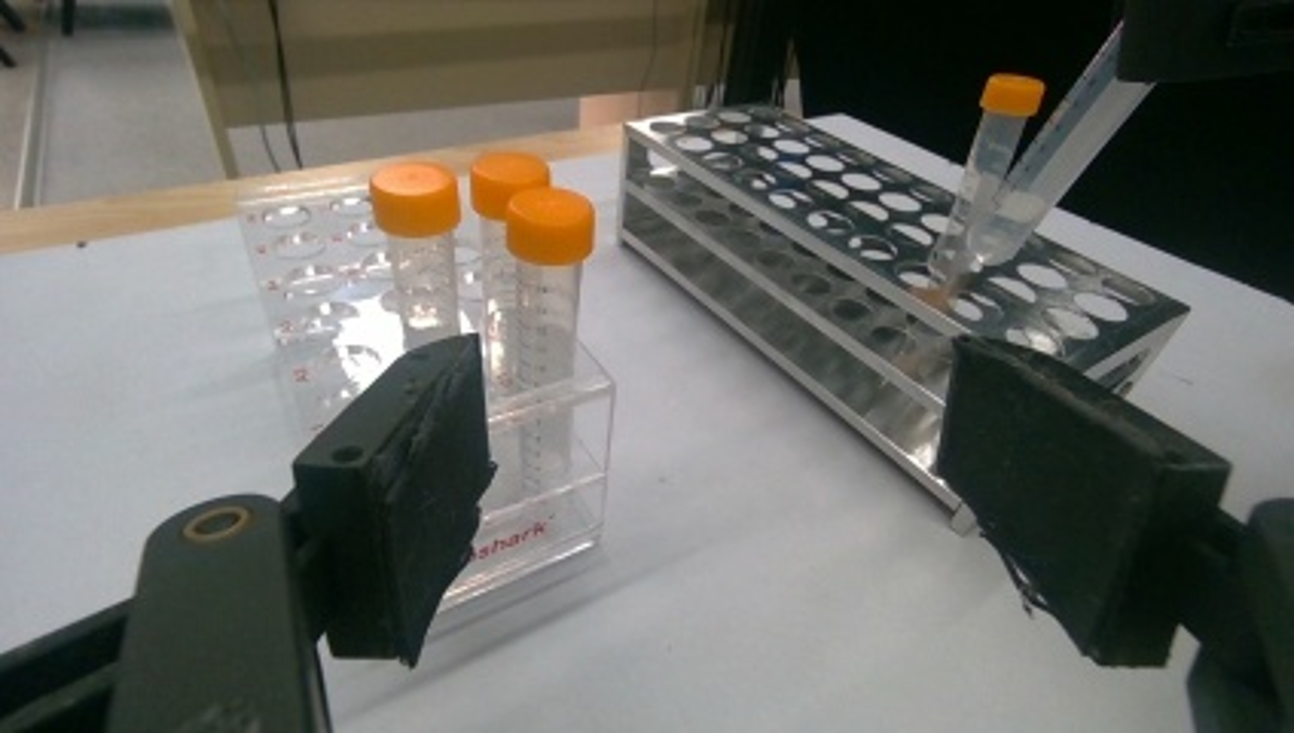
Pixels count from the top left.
* **object width the orange cap at (410, 187) (centimetres):** 2
* **3D dist the orange cap at (410, 187) to the perforated metal rack at (782, 221) (centimetres):** 17
* **proximity winner the perforated metal rack at (782, 221) vs the orange cap at (410, 187):** orange cap
